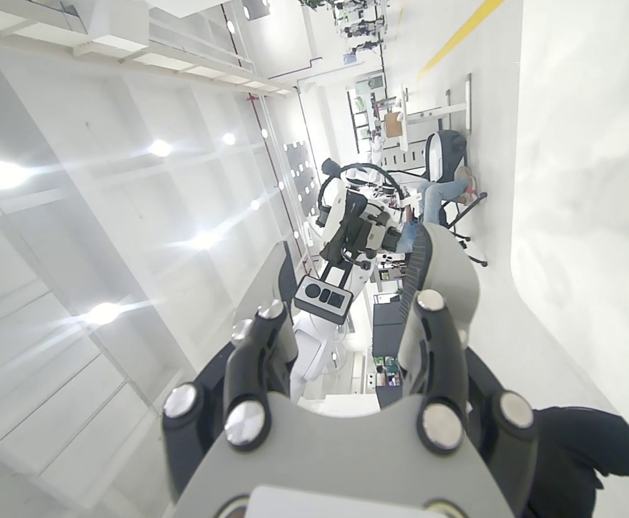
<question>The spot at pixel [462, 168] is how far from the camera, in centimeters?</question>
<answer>Roughly 223 centimeters from the viewpoint.</answer>
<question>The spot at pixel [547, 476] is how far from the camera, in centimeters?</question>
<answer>Roughly 59 centimeters from the viewpoint.</answer>
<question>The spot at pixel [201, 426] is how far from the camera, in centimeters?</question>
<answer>Roughly 7 centimeters from the viewpoint.</answer>
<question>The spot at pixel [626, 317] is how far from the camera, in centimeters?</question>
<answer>Roughly 17 centimeters from the viewpoint.</answer>
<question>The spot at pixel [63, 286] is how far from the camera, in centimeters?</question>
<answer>Roughly 393 centimeters from the viewpoint.</answer>
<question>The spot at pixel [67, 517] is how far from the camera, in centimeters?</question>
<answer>Roughly 361 centimeters from the viewpoint.</answer>
